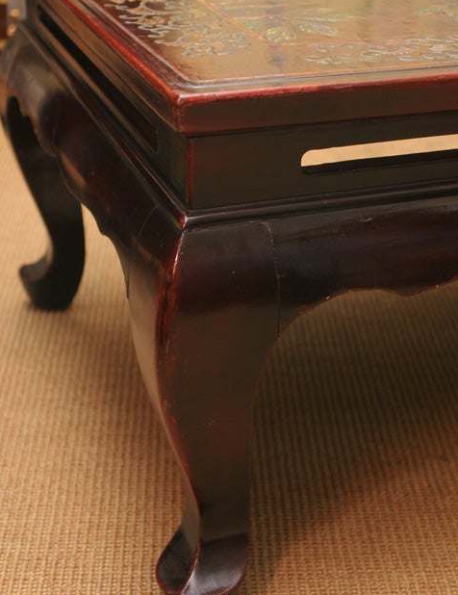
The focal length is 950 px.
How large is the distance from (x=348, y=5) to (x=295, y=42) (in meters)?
0.20

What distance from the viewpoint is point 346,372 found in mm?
1381

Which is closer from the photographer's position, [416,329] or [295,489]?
[295,489]

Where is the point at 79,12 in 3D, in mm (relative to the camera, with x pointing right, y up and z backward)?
(-159, 302, -1003)

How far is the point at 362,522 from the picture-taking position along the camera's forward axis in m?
1.09

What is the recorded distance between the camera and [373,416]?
50.4 inches

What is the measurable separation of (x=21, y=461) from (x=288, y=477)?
1.08ft

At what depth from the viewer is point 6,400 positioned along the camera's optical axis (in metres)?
1.31

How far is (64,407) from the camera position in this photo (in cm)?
129

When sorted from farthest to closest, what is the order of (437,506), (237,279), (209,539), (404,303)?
1. (404,303)
2. (437,506)
3. (209,539)
4. (237,279)

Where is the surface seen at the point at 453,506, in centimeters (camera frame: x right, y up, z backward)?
(26, -24, -112)

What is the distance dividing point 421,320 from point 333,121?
793 millimetres

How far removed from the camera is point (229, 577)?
935 mm

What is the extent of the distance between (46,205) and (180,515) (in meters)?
0.55

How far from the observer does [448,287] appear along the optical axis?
5.37 feet

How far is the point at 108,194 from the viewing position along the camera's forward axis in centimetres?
92

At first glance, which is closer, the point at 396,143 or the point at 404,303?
the point at 396,143

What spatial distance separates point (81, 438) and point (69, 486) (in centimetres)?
10

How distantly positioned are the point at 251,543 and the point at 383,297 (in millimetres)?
637

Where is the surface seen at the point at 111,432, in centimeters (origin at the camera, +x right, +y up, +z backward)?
(-15, -18, -124)

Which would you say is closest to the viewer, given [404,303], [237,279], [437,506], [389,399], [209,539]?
[237,279]

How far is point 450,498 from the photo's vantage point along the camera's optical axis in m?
1.13

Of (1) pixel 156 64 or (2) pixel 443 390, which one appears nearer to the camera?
(1) pixel 156 64
